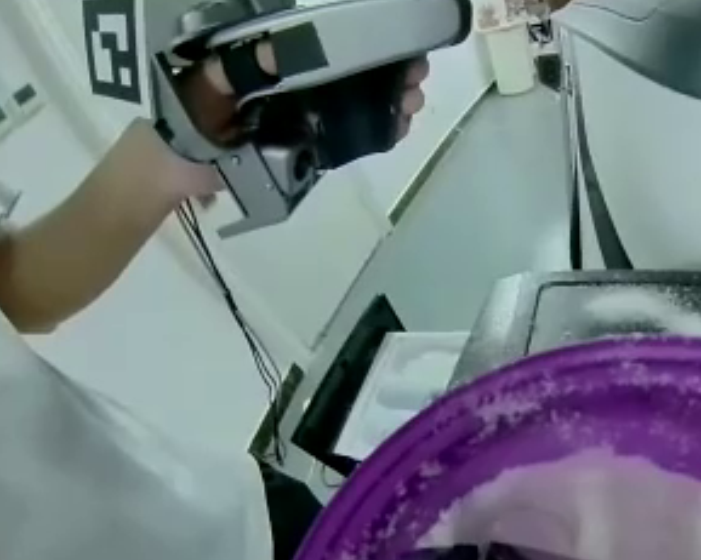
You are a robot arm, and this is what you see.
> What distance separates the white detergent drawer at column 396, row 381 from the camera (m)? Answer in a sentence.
The white detergent drawer at column 396, row 381 lies at roughly 0.392 meters from the camera.
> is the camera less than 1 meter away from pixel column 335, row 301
no
